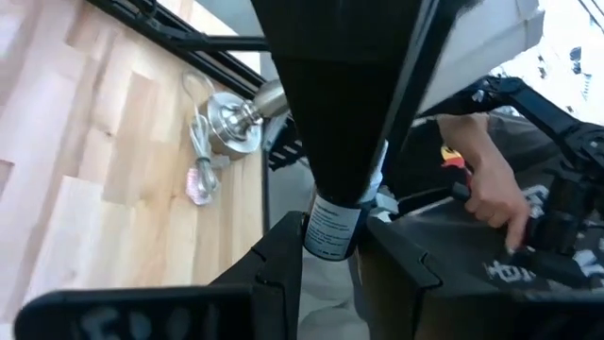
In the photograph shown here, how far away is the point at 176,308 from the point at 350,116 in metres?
0.047

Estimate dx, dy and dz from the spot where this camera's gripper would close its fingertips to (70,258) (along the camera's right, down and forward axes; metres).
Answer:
(-0.267, 0.074, 0.222)

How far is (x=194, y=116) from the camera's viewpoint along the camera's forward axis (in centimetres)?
52.1

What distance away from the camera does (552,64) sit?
3.543 m

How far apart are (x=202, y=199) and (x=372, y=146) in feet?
1.465

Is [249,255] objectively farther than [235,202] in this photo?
No

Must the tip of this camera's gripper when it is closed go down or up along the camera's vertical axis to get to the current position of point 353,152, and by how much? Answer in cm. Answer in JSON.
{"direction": "up", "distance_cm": 2.4}

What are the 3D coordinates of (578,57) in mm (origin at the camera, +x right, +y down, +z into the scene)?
(3064, -1298, 3392)

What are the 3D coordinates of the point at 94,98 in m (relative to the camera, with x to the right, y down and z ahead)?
(-0.286, -0.101, 0.412)

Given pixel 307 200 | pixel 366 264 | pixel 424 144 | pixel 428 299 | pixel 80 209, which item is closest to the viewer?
pixel 428 299

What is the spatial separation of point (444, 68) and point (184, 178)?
39.2cm

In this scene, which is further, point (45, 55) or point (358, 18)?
point (45, 55)

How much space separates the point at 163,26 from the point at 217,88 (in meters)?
0.139

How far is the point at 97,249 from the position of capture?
35.5 centimetres

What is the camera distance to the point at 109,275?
355mm

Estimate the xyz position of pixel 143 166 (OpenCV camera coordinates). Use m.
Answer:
(-0.230, -0.009, 0.434)

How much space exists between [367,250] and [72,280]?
371 mm

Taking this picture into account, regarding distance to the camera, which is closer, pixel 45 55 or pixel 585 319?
pixel 585 319

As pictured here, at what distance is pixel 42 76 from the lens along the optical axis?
37.2 centimetres

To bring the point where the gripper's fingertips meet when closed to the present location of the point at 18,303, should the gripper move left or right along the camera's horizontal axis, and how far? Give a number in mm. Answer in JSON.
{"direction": "left", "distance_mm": 283}

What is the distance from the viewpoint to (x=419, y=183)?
2.006 metres

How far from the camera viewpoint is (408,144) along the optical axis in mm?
2114

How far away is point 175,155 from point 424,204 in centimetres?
186.1

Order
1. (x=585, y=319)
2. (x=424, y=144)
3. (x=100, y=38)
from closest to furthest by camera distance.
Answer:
(x=585, y=319), (x=100, y=38), (x=424, y=144)

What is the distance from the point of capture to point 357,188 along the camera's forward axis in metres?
0.078

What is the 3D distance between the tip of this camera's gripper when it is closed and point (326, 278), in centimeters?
84.3

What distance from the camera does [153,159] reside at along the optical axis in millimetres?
450
